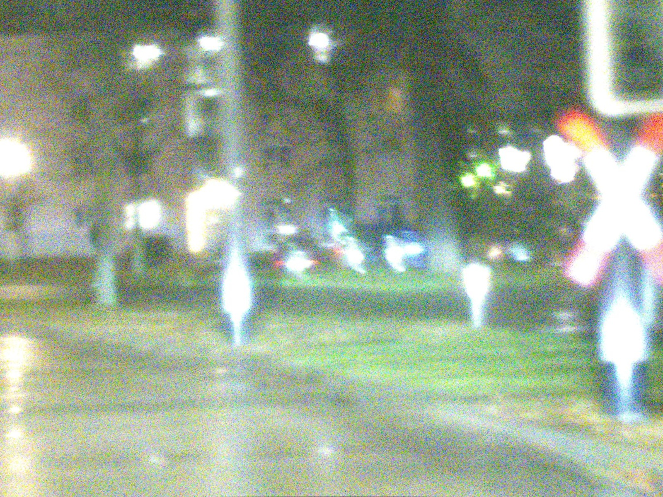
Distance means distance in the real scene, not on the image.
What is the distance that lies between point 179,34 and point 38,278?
670 inches

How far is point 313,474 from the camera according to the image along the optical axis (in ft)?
28.7

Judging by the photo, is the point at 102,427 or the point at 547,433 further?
the point at 102,427

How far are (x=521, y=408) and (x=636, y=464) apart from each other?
7.69ft

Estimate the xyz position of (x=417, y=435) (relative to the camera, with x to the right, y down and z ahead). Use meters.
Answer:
(0.63, 1.36, 10.41)

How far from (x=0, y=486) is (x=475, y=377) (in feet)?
21.0

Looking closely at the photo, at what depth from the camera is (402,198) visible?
2891 inches

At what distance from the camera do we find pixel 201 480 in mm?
8589

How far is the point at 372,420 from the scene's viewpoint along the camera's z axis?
11.2 m

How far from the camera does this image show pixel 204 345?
1757 cm

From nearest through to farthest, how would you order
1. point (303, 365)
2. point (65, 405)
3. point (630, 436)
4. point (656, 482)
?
point (656, 482) < point (630, 436) < point (65, 405) < point (303, 365)

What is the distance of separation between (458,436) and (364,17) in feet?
55.2

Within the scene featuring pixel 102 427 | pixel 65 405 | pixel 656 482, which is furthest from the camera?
pixel 65 405

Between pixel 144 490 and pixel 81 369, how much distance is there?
7.78 meters

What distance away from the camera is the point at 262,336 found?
725 inches

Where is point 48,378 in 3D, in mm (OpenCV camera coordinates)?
(-2940, 1347, 14752)

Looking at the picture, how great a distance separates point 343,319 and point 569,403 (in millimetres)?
10054

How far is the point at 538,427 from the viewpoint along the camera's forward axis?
1022cm

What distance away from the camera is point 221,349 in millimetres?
17268

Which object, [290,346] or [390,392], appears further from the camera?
[290,346]

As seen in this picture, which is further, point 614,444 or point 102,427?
point 102,427

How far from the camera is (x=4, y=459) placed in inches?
367

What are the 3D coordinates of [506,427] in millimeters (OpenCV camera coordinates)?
(1305, 1322, 10590)
